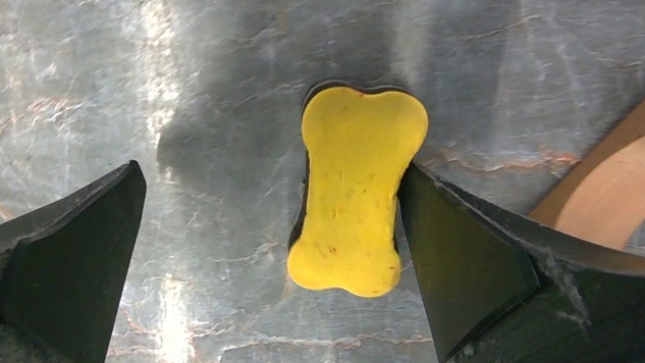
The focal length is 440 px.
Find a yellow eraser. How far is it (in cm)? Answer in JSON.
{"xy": [362, 128], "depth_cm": 12.9}
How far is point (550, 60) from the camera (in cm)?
13.6
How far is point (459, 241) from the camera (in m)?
0.099
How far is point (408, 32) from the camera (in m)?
0.138
